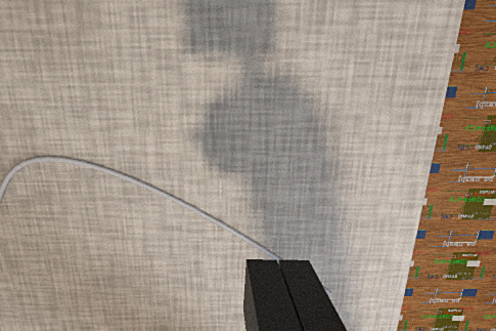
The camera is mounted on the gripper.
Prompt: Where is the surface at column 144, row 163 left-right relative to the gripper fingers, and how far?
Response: 3.3 inches left

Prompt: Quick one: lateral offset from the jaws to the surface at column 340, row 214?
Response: 3.6 inches right

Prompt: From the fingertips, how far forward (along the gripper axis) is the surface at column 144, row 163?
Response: 6.8 inches

